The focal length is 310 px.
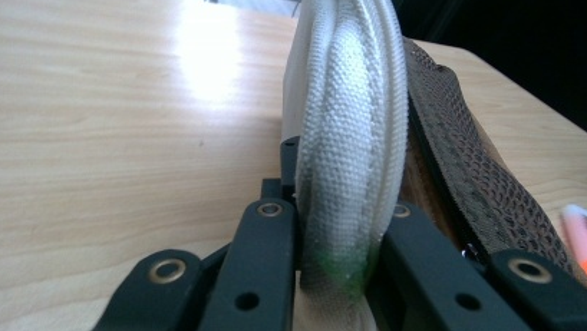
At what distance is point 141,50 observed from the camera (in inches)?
11.33

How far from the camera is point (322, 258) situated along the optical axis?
0.07 m

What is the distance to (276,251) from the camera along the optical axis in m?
0.06

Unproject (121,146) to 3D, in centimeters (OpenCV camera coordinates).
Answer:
(-11.1, -1.2, 19.9)

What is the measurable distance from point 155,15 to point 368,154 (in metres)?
0.37

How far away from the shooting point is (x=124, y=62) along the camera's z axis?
26.7cm

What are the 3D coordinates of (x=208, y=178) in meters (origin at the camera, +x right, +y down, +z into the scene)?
(-0.055, 0.008, 0.202)

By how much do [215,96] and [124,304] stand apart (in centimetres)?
23.8

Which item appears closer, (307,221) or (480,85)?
(307,221)

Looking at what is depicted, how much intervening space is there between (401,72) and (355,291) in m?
0.05

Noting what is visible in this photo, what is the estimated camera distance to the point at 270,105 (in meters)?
0.29

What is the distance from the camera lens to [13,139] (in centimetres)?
17.9

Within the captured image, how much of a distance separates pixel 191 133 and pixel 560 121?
1.967 ft

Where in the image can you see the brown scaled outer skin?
[478,189]

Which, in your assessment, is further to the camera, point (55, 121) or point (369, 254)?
point (55, 121)

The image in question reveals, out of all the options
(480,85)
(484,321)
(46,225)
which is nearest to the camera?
(484,321)

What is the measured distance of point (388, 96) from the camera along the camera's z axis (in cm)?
7.1

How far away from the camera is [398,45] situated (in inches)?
2.87
